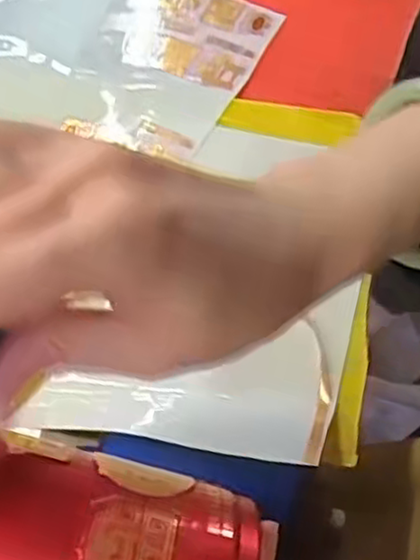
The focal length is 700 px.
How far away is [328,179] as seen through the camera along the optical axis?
259 mm

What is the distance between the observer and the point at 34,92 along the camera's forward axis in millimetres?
491

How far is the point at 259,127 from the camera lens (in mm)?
478

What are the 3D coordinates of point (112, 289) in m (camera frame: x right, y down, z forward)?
(-0.026, 0.003, 0.193)

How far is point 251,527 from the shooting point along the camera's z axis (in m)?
0.258

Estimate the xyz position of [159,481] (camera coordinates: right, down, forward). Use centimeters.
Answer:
(-1.8, 7.5, 25.2)

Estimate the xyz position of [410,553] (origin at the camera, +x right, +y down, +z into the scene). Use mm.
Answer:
(118, 161, 394)

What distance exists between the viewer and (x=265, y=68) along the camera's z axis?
51.6 cm

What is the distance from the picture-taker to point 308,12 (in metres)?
0.549

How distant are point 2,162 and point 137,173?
4.4 centimetres

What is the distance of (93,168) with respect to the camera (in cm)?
20.2

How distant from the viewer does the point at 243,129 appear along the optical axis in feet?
1.561

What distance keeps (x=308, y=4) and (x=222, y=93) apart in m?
0.117

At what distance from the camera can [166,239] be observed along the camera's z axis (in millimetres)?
198
